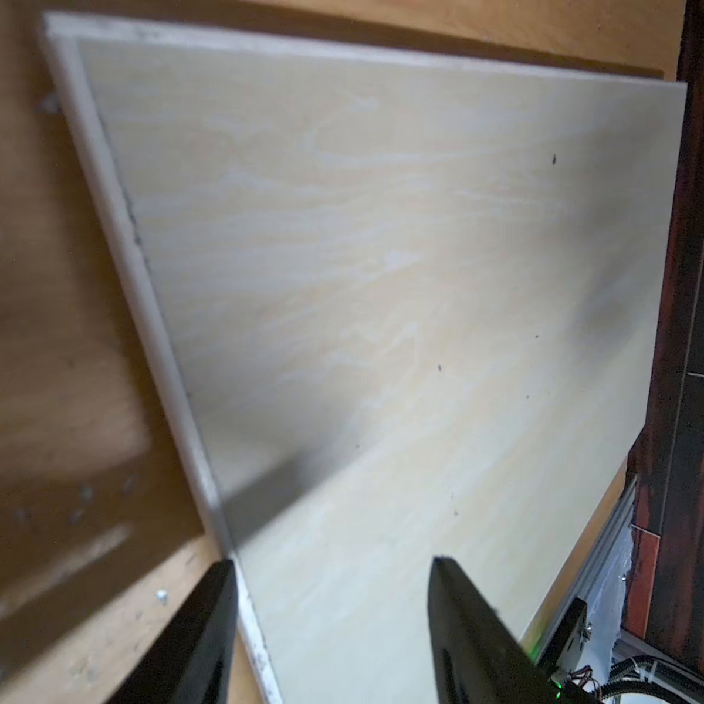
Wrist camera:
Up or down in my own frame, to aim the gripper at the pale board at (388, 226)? up
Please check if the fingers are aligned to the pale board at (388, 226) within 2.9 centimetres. No
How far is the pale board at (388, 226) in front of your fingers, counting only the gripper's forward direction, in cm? 5.6
